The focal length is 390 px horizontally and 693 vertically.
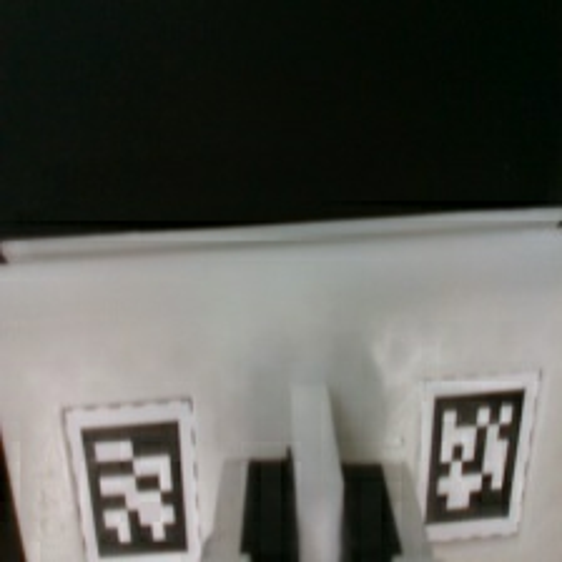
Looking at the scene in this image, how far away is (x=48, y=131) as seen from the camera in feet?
0.283

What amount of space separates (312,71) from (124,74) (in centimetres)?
4.0

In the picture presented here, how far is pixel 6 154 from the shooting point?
0.087 meters

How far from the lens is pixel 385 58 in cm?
8.8

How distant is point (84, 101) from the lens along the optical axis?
86 millimetres

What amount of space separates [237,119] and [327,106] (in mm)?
20

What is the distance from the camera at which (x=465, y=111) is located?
0.091m

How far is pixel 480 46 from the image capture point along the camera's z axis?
88 mm

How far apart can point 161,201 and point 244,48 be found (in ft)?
0.090

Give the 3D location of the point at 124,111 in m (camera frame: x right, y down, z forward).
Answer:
(-0.035, -0.020, 0.087)

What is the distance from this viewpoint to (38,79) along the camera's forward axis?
84 millimetres

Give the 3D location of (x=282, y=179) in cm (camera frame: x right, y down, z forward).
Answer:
(-0.1, -1.3, 9.2)

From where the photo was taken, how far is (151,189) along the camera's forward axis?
0.091m

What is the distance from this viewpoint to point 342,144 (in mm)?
91

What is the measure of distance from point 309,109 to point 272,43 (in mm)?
11

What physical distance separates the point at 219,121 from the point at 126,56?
0.81 inches

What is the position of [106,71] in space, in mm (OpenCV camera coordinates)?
(-38, -24, 84)

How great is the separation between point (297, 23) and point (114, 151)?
0.142 feet
